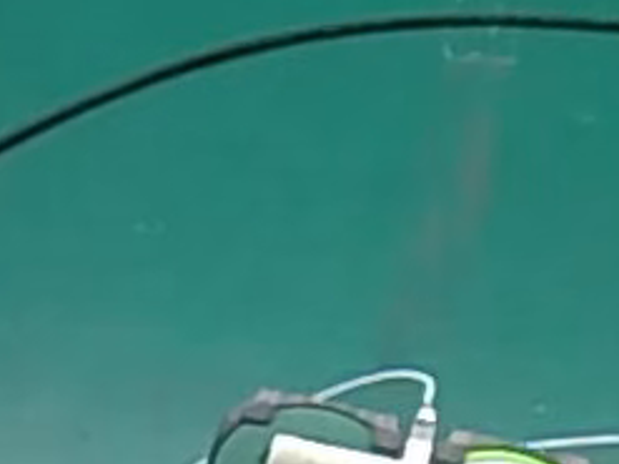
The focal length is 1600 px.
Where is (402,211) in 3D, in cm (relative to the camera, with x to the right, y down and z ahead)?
(3.2, -0.7, 55.7)

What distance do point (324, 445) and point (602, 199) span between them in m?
0.307

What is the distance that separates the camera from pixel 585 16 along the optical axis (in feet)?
2.137

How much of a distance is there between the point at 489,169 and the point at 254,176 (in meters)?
0.085

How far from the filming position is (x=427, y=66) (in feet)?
2.046

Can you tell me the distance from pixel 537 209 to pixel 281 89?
0.371ft

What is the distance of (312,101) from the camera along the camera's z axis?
602 mm

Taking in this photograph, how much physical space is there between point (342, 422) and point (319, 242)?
26.7cm

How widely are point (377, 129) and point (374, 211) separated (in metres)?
0.046

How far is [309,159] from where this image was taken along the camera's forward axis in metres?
0.577

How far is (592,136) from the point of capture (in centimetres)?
58.7

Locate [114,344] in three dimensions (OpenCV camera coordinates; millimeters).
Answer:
(-63, 36, 511)

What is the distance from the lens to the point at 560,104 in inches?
23.71

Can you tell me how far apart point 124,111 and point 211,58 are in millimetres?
49

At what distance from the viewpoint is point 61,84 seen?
0.613 meters

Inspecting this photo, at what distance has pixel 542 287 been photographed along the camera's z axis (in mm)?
532

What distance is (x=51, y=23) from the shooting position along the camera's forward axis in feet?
2.099

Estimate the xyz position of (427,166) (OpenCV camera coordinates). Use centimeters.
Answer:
(4.2, -2.3, 57.5)
